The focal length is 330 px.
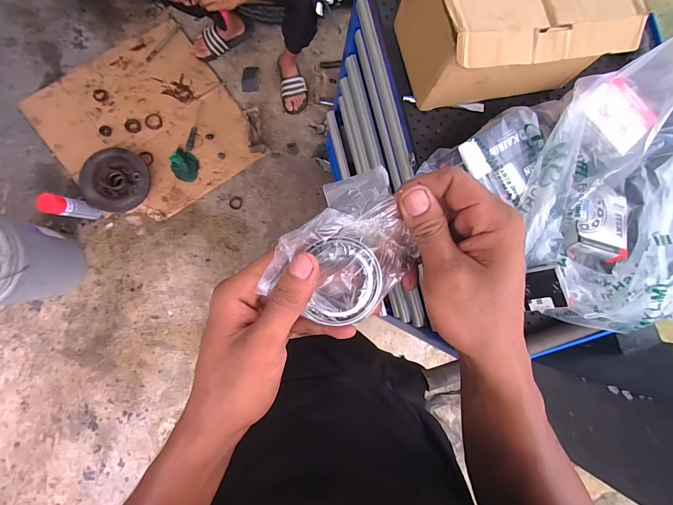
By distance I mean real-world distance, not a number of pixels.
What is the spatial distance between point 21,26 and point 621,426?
2413 millimetres

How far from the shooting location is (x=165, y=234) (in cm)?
133.4

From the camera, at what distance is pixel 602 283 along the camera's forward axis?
480 millimetres

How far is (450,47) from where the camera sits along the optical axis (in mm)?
371

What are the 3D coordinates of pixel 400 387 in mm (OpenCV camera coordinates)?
(92, 194, 474)

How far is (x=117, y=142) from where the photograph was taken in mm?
1341

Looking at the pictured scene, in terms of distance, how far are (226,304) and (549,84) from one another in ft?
1.860

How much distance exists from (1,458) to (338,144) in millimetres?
1661

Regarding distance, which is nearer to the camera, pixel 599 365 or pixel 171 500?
pixel 171 500

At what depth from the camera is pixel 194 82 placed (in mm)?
1380

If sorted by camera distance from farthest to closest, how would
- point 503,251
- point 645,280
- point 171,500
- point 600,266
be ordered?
point 600,266 > point 645,280 > point 171,500 > point 503,251

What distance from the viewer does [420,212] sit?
8.38 inches

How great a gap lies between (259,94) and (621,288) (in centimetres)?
140.8

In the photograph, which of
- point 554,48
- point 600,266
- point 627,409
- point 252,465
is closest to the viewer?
point 252,465

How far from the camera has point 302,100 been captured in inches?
55.45

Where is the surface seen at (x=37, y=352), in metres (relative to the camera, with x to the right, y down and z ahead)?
(-1.138, 0.379, 1.254)

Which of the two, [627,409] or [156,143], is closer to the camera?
[627,409]

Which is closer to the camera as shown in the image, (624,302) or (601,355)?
(624,302)

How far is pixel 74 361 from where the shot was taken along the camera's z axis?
1265 mm

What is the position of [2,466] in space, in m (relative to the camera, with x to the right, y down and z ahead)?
(-1.232, 0.788, 1.215)

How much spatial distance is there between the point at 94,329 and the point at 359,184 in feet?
4.876

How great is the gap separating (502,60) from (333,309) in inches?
13.59

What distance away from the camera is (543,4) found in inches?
14.84
